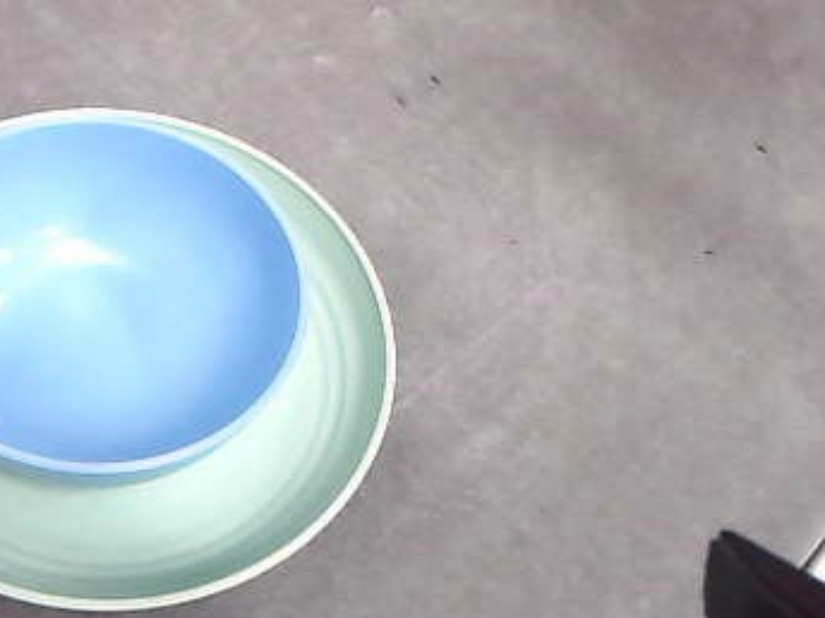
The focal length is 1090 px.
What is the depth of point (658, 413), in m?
0.44
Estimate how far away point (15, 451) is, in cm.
33.7
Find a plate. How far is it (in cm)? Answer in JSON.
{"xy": [185, 532], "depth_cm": 35.8}
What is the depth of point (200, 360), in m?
0.40
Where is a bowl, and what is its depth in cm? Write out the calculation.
Pixel: (89, 281)
Edge pixels: (87, 118), (87, 473)
Apparent size = 473 - 118 = 355 px
Actual size ≈ 12.5 cm
Distance = focal length × actual size / apparent size = 1090 × 12.5 / 355 = 38.4 cm
